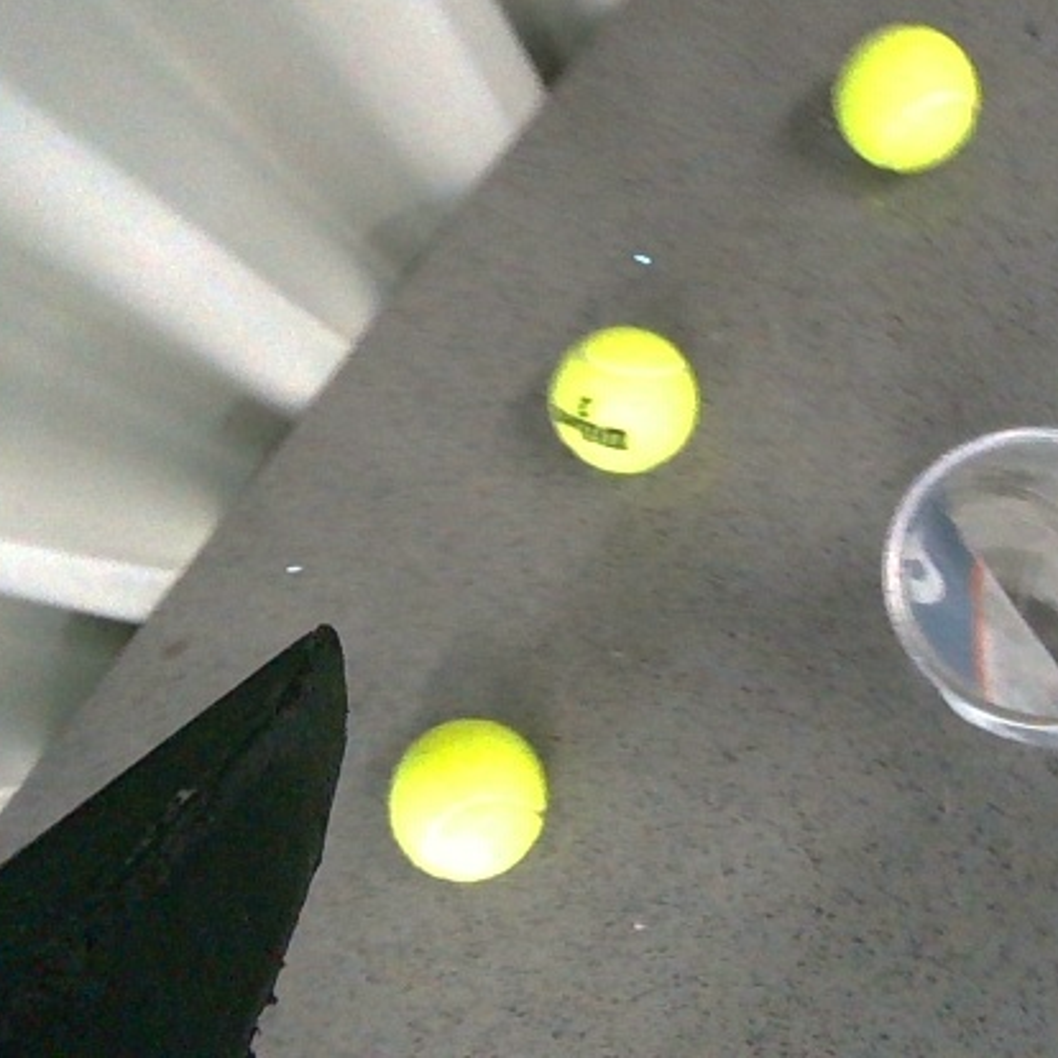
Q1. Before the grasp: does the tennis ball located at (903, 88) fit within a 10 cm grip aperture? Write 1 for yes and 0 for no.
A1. 1

